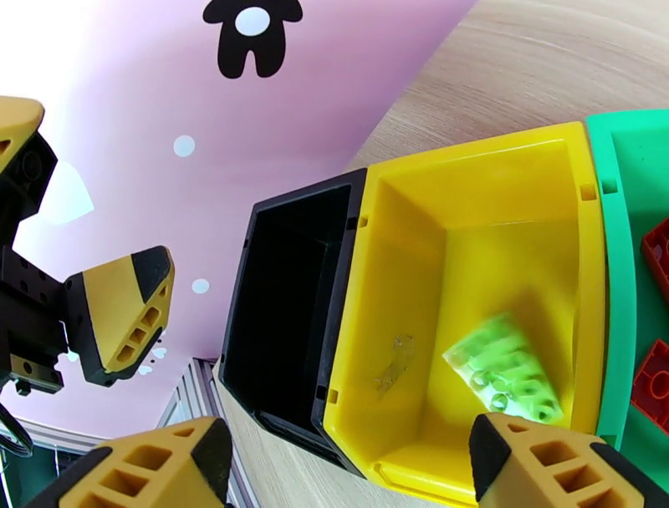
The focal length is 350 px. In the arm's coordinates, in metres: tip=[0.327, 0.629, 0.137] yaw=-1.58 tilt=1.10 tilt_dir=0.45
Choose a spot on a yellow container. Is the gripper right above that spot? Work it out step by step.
Yellow container: at (468, 160)
Where the gripper would land: (492, 418)
Offset right in the image ≈ 0.034 m, ignoring height (the point only appears left of the landing spot because of the viewpoint)
Offset up in the image ≈ 0.112 m
Image right, in the arm's axes = (cos(yaw), sin(yaw)) = (cos(-1.58), sin(-1.58)) = (-0.009, -1.000)
Image up, in the arm's axes = (-sin(yaw), cos(yaw)) = (1.000, -0.009)
Move = offset right × image right + offset up × image up = 0.034 × (-0.009, -1.000) + 0.112 × (1.000, -0.009) = (0.112, -0.035) m
Target = tip + move = (0.327, 0.629) + (0.112, -0.035) = (0.439, 0.594) m
Length of the move = √(0.112² + (-0.035)²) = 0.117 m
Lined up (within 0.02 m)? 0.117 ≥ 0.02, so no
